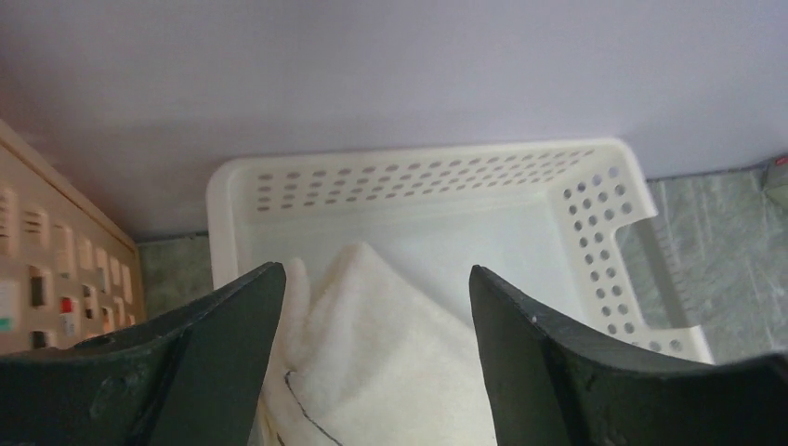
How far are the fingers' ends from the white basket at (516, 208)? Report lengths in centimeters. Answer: around 23.0 cm
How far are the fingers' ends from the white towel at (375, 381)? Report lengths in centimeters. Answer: around 10.8 cm
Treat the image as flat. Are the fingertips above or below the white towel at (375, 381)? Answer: above
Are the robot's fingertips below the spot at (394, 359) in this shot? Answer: no
